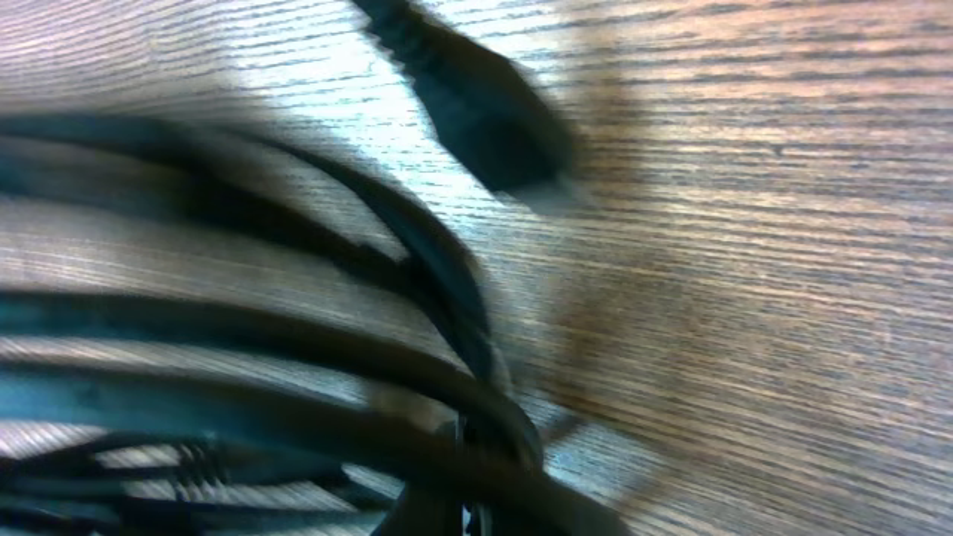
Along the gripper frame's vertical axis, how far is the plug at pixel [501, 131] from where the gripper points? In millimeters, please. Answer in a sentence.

The up/down move of the end effector in its own frame that lines it up with the plug at pixel [501, 131] is 54 millimeters up.

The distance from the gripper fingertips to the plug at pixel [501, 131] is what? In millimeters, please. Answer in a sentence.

The plug at pixel [501, 131] sits 66 millimeters from the gripper's fingertips.

